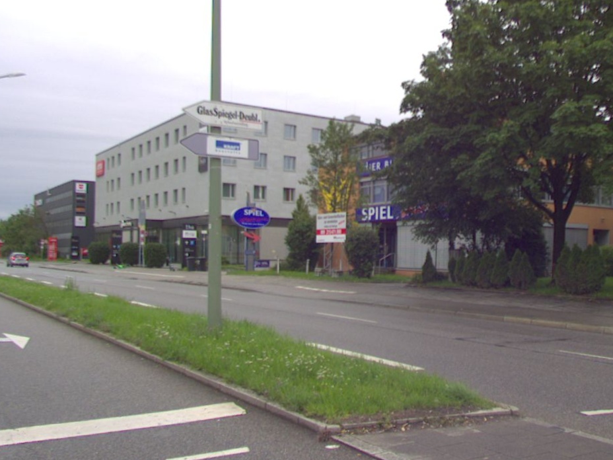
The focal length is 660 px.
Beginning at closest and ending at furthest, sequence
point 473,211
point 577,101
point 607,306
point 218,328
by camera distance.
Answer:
point 218,328 < point 607,306 < point 577,101 < point 473,211

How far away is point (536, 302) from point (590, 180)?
15.8ft

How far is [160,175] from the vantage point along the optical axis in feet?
249

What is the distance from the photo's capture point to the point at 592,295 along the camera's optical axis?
20.0 metres

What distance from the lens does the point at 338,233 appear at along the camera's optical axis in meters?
34.6

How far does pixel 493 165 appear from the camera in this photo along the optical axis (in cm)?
2032

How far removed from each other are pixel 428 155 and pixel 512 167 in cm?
315

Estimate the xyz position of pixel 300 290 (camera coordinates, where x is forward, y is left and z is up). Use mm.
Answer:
(30233, 187, -2675)

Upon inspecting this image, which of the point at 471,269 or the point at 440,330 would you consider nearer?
the point at 440,330

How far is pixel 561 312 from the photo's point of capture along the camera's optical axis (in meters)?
17.5

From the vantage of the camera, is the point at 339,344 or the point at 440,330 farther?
the point at 440,330

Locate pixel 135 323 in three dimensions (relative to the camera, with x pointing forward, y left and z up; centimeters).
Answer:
(1141, 280, -152)

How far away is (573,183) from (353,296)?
926 cm

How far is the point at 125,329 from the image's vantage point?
11.1 meters

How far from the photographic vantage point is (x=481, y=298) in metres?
22.7

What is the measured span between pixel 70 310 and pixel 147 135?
68.4 meters

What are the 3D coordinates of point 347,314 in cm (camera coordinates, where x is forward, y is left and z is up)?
(1858, -120, -234)

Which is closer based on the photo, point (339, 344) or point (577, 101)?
point (339, 344)

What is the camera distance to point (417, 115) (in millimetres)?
24673

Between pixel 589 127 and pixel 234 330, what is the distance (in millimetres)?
13959

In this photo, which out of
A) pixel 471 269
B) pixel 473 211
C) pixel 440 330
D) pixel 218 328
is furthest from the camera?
pixel 473 211

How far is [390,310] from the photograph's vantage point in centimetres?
2056

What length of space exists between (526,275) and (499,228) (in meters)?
6.47
